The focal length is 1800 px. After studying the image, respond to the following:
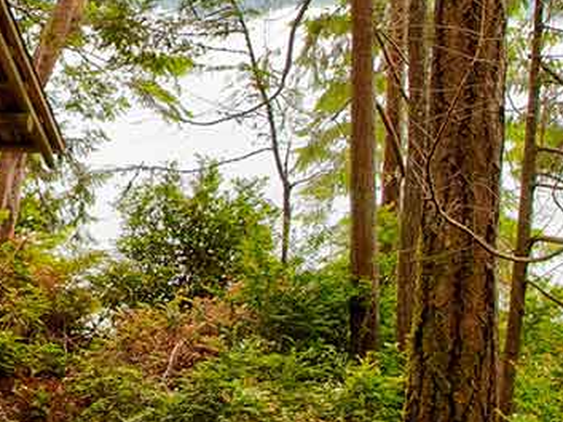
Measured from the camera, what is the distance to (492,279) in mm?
7831

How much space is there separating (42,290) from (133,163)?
4.41 meters

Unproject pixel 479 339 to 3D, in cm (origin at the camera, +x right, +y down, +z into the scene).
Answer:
(83, 55, 793)

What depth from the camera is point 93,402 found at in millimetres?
12902

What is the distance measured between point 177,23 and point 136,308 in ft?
12.4

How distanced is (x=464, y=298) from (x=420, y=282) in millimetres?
253

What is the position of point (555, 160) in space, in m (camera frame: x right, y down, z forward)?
(2.06, -0.39, 14.31)

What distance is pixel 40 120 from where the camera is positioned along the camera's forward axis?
12.2m

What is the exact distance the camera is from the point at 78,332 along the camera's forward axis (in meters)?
15.7

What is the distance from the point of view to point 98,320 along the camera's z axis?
15900mm

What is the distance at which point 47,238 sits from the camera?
60.9 feet

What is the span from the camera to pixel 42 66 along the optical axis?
16781mm

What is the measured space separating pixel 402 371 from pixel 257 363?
1.15 metres

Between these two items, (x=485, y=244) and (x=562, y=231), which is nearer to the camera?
(x=485, y=244)

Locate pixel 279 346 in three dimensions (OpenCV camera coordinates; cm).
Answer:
(-3, 104, 1390)

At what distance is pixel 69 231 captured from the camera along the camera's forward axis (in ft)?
66.7

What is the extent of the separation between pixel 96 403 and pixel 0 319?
12.4 ft

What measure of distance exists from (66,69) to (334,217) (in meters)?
4.05

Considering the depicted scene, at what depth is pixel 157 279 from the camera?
16578mm
